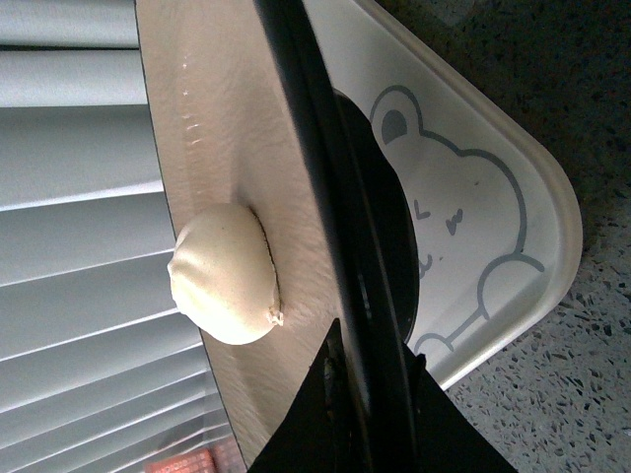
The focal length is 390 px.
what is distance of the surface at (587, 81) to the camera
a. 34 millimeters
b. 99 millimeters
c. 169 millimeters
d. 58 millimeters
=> b. 99 millimeters
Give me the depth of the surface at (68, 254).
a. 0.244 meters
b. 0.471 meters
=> b. 0.471 meters
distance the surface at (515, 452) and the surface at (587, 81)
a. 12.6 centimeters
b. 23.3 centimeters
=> a. 12.6 centimeters
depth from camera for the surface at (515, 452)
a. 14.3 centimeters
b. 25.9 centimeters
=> a. 14.3 centimeters
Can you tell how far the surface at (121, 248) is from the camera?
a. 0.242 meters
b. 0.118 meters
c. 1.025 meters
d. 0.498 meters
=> d. 0.498 meters
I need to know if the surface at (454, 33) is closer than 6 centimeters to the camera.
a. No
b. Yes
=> a. No
